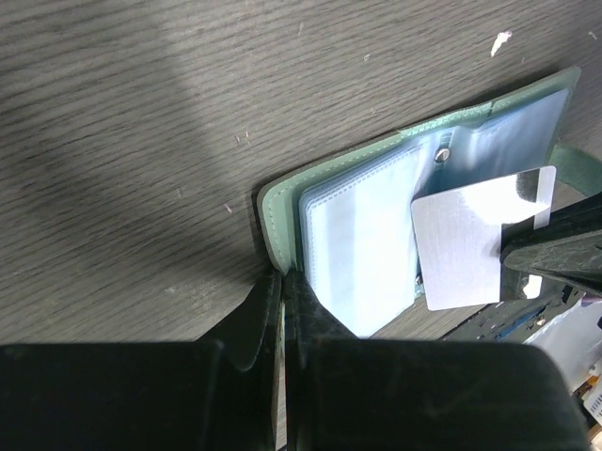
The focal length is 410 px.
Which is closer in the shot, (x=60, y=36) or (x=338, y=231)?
(x=60, y=36)

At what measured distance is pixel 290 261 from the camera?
141mm

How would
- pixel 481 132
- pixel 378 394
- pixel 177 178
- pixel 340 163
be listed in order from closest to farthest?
pixel 378 394 → pixel 177 178 → pixel 340 163 → pixel 481 132

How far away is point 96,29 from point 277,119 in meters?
0.051

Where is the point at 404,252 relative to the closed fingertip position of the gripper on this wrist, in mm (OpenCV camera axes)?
(53, -7, 27)

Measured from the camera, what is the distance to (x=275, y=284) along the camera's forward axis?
0.125 m

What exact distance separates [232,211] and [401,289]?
3.91 inches

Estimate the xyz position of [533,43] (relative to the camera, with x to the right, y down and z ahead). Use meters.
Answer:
(0.092, -0.072, 0.162)

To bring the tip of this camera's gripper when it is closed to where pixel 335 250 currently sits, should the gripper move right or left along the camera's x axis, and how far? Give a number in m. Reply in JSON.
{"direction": "right", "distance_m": 0.021}

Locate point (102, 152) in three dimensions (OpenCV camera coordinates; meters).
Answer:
(-0.047, -0.017, 0.095)

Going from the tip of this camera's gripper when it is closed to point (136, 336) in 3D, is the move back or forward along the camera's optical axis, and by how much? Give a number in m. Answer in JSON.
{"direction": "back", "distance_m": 0.018}

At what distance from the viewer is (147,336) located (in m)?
0.133

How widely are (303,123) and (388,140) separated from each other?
0.035m

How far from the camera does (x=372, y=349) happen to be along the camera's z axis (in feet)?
0.111

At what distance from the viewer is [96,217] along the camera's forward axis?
10.2 cm

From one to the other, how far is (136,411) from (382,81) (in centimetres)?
12.3

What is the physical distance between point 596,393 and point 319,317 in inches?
34.27

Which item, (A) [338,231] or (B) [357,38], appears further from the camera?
(A) [338,231]

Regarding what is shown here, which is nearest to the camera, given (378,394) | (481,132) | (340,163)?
(378,394)

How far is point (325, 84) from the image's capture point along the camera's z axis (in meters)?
0.119

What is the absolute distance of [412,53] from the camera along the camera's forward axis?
131 mm

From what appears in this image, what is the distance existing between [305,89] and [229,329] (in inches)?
2.75

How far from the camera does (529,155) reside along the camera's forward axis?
19.0 centimetres

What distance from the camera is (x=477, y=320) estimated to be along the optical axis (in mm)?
296

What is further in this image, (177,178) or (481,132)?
(481,132)

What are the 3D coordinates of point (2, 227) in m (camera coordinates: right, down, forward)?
(-0.069, 0.001, 0.091)

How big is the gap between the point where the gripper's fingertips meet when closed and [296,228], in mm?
23
